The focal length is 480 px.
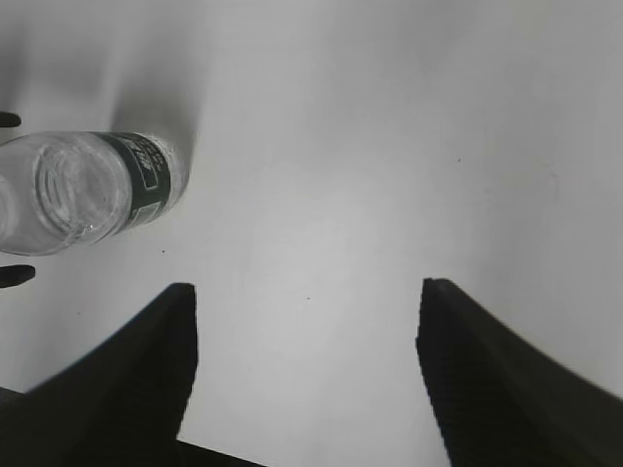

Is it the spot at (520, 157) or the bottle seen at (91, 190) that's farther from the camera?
the spot at (520, 157)
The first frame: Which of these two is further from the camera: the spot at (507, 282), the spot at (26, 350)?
the spot at (26, 350)
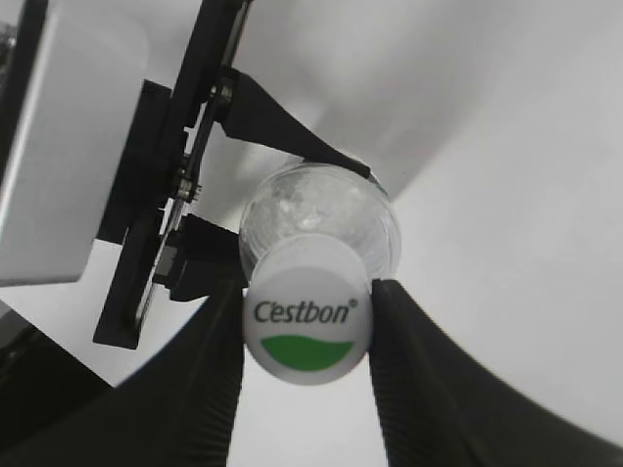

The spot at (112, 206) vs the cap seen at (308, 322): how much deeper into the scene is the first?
~62 millimetres
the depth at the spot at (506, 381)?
~304 millimetres
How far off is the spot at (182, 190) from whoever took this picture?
~178 millimetres
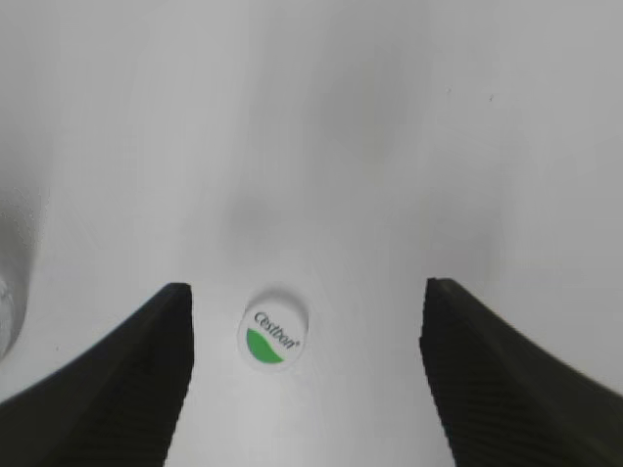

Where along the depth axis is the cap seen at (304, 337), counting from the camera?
~219 millimetres
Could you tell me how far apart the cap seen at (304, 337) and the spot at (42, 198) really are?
~136 millimetres
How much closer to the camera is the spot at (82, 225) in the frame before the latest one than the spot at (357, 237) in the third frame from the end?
208 millimetres
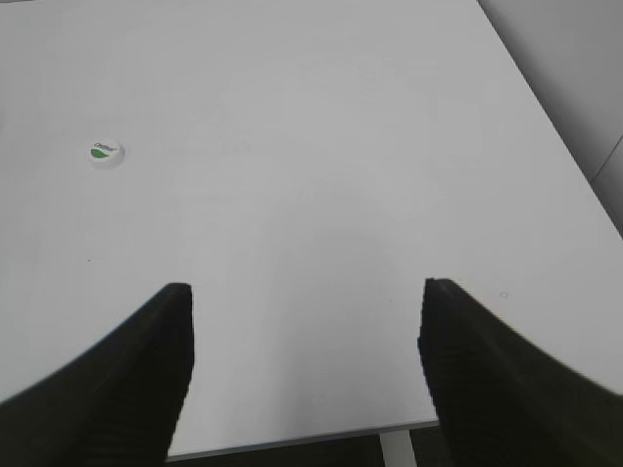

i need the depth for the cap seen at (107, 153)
~470 millimetres
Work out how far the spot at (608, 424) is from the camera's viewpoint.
~64 millimetres
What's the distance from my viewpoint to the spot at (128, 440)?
~83 millimetres
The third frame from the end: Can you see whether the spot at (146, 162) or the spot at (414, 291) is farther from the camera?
the spot at (414, 291)
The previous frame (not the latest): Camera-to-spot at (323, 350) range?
~228 millimetres
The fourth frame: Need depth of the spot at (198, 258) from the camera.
~406 millimetres
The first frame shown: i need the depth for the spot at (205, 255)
~342 millimetres
